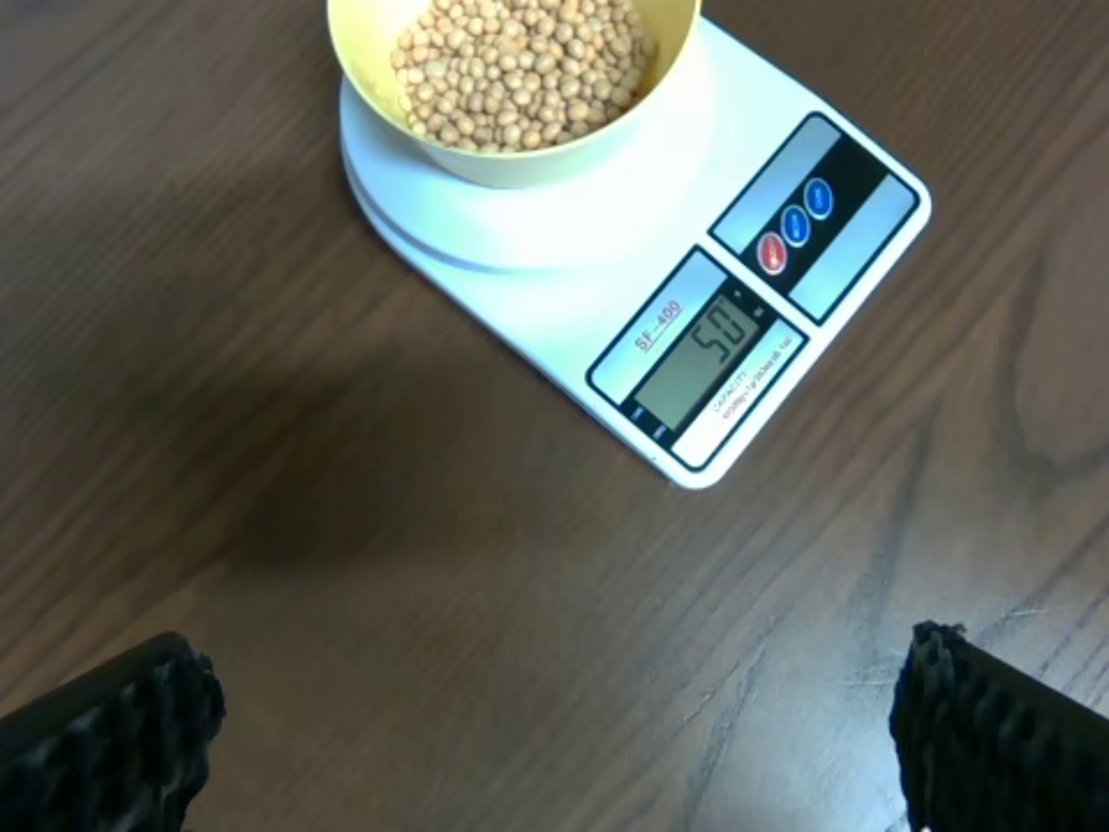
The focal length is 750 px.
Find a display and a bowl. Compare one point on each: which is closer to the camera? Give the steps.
Display: at (722, 333), depth: about 27.8 cm
Bowl: at (532, 162), depth: about 23.2 cm
Depths: 23.2 < 27.8
Closer: bowl
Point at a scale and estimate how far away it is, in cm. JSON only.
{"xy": [671, 276], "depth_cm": 27.9}
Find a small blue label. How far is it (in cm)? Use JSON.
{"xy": [819, 192], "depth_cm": 28.6}
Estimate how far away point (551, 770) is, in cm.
26.7
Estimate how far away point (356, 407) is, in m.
0.297
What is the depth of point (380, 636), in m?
0.279
